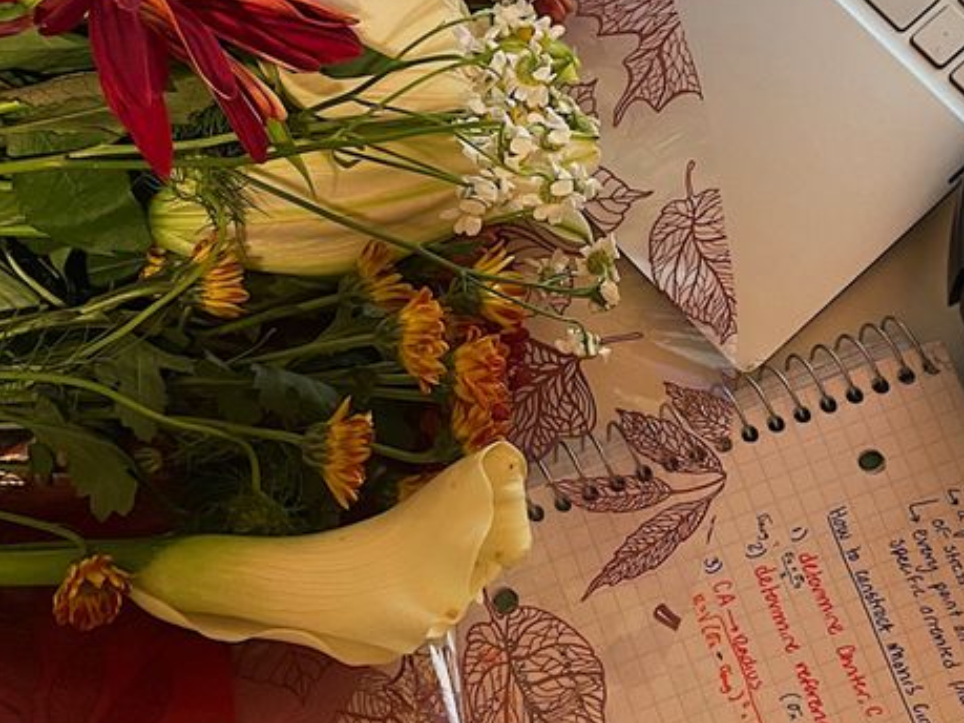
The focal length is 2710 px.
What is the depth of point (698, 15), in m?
0.82
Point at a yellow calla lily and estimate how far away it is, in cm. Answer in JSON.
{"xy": [353, 570], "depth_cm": 63.7}
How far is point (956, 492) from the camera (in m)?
0.80
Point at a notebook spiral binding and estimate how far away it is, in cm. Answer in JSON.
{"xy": [750, 408], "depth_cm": 80.3}
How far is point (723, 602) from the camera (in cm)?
78.6
